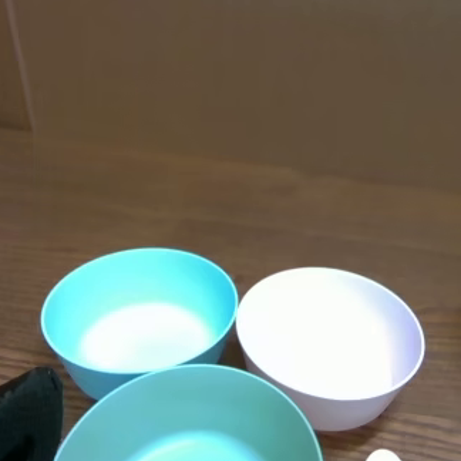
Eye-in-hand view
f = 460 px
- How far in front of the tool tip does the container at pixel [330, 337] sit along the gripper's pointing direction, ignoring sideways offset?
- 20.1 cm
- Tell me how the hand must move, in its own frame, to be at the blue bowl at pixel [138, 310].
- 11.6 cm to the left, 13.7 cm down and 21.4 cm forward
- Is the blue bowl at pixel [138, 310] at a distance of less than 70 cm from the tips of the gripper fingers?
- yes
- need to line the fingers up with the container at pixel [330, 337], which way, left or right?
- right
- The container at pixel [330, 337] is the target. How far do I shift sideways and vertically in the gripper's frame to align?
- 2.8 cm to the right and 15.1 cm down
